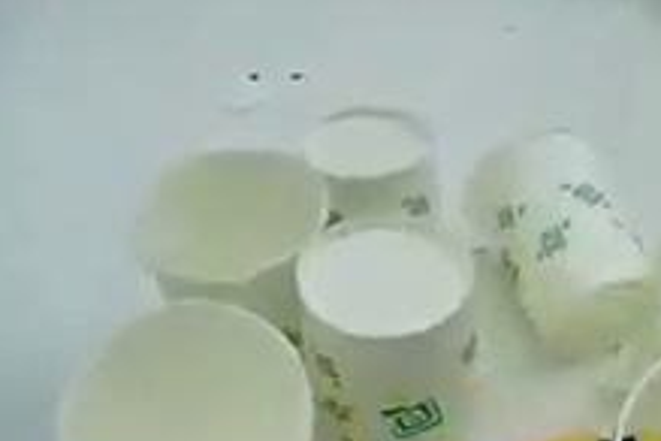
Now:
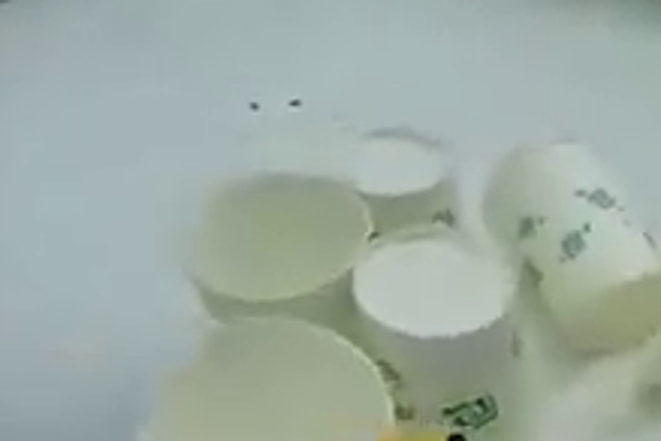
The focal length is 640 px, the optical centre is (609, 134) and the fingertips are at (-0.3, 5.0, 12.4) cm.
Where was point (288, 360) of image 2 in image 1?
[215, 348]
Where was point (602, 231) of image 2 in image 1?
[584, 228]
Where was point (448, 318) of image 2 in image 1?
[392, 316]
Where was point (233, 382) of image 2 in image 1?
[157, 369]
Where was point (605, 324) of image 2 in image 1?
[577, 330]
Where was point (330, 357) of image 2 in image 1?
[260, 349]
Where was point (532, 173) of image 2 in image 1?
[520, 163]
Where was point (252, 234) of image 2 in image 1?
[199, 213]
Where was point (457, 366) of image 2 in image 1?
[397, 367]
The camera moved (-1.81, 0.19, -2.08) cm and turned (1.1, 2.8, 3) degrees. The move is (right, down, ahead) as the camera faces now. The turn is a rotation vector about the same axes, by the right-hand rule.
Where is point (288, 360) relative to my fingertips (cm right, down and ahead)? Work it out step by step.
Same point in image 1: (215, 348)
Lens distortion: too large to triangulate
Depth by eye ≈ 16.0 cm
Right of the camera ≈ -9.3 cm
Down from the camera ≈ 6.5 cm
Offset = (right, down, depth) - fingertips = (-9.3, 6.5, 16.0) - (-0.3, 5.0, 12.4) = (-9.0, 1.5, 3.6) cm
Between the fingers? no
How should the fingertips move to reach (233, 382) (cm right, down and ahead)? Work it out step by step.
Same point in image 1: (157, 369)
Lens distortion: too large to triangulate
Depth by eye ≈ 15.0 cm
Right of the camera ≈ -10.7 cm
Down from the camera ≈ 7.1 cm
Offset = (right, down, depth) - fingertips = (-10.7, 7.1, 15.0) - (-0.3, 5.0, 12.4) = (-10.4, 2.1, 2.6) cm
Between the fingers? no
